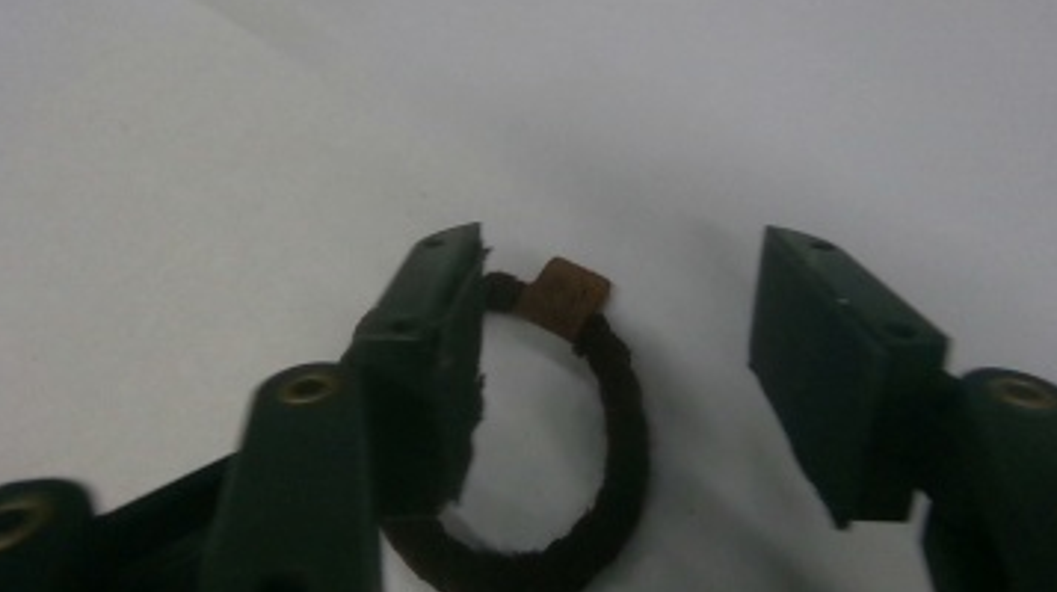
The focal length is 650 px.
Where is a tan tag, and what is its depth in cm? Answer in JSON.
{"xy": [566, 294], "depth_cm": 13.5}
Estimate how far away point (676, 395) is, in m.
0.126
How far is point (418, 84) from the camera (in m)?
0.170
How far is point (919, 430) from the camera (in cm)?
7.0
